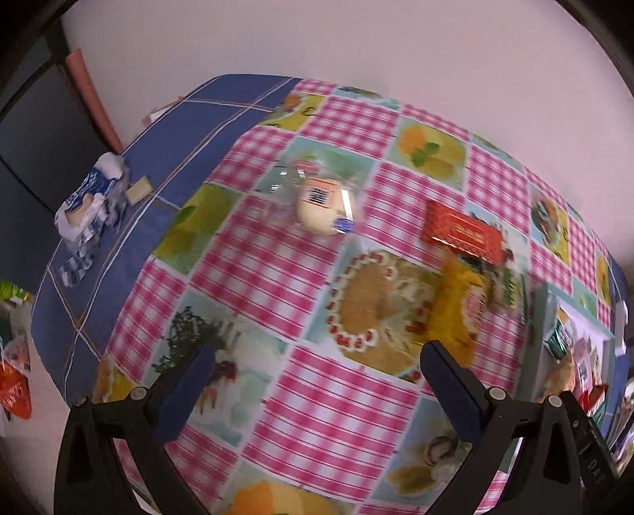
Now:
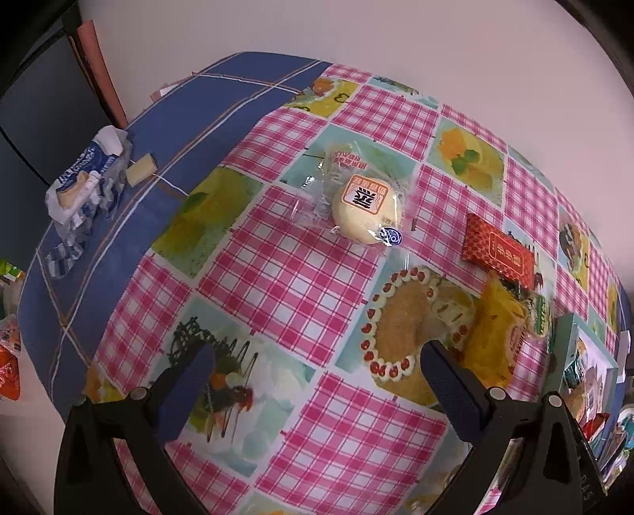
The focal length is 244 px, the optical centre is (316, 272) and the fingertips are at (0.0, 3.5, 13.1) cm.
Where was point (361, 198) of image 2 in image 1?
[316, 196]
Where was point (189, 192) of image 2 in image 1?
[181, 206]
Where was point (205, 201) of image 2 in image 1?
[194, 212]
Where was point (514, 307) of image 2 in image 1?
[470, 278]
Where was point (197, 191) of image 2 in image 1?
[187, 205]
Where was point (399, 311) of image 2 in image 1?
[360, 290]
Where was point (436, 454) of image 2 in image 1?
[411, 425]
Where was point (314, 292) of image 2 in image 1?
[284, 279]
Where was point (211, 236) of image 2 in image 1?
[200, 240]
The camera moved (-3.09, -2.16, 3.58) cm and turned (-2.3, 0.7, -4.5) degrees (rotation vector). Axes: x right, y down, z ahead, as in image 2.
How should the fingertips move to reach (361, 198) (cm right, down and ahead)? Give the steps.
Match in image 1: (316, 196)
Lens distortion: small
With the camera's turn undone = (316, 196) rotated by (2.3, -0.7, 4.5) degrees = (319, 185)
Shift in x = 319 - 361 = -42 px
Pixels from centre = 319 - 316 = 3 px
Depth = (focal length × move right - pixels from centre × move ahead) / shift = (244 × (-3.09) - 3 × 3.58) / (-42) = (-753.96 - 10.74) / (-42) = -764.7 / (-42) = 18.2 cm
Right of the camera ≈ 3.6 cm
Down from the camera ≈ -5.8 cm
Offset = (right, down, depth) - fingertips = (3.6, -5.8, 18.2) - (0.0, 3.5, 13.1) = (3.6, -9.3, 5.1) cm
Would the fingertips close on that exact spot? no
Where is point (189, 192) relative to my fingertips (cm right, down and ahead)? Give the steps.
Match in image 1: (181, 206)
Lens distortion: too large to triangulate
Depth ≈ 21.9 cm
Right of the camera ≈ -13.2 cm
Down from the camera ≈ -8.3 cm
Offset = (right, down, depth) - fingertips = (-13.2, -8.3, 21.9) - (0.0, 3.5, 13.1) = (-13.2, -11.8, 8.8) cm
Would the fingertips close on that exact spot? no
